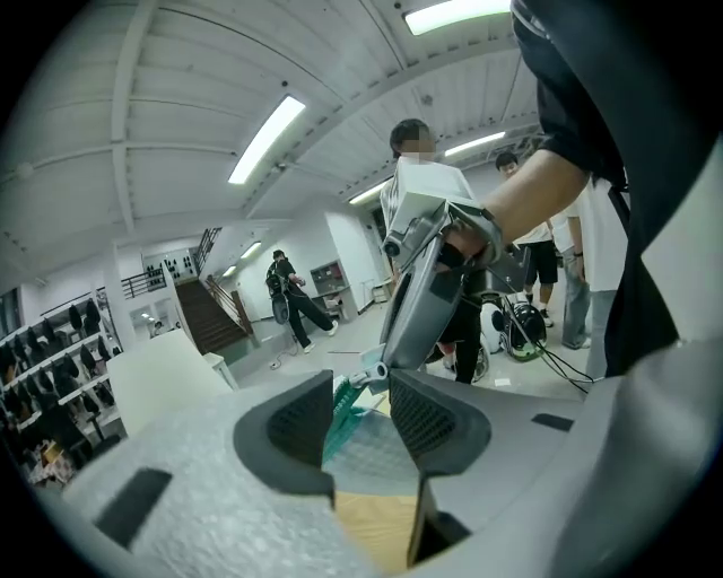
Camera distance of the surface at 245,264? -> Its depth is about 4.72 m.
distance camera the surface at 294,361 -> Depth: 2.51 m.
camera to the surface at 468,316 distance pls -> About 0.15 m.
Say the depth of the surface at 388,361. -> It's roughly 0.11 m from the lens.
